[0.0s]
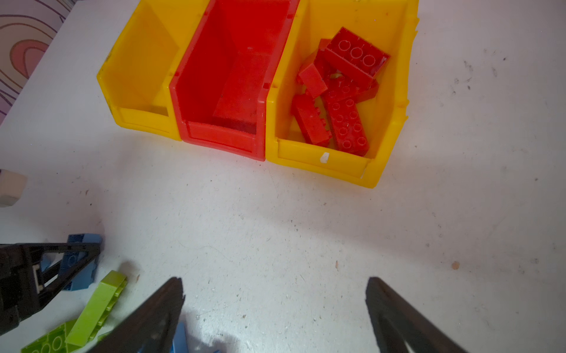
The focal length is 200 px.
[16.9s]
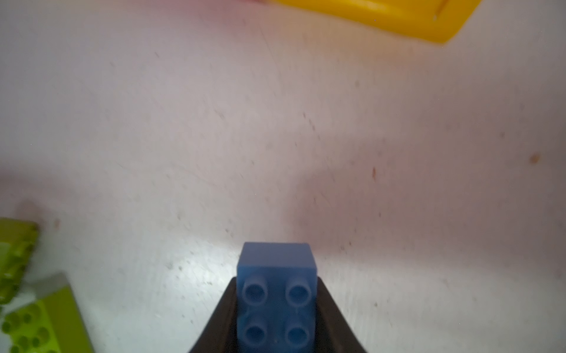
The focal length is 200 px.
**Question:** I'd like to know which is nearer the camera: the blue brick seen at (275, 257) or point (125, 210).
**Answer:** The blue brick seen at (275, 257).

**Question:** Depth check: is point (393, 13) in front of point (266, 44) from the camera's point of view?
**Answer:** Yep.

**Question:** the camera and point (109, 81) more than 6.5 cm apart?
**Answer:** Yep.

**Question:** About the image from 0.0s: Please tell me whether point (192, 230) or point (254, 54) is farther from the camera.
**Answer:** Point (254, 54).

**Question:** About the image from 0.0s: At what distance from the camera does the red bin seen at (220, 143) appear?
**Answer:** 24.5 cm.

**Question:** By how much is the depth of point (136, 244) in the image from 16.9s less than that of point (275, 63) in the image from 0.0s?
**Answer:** 5.5 cm.

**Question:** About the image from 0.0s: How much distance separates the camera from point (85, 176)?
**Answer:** 32.2 cm.

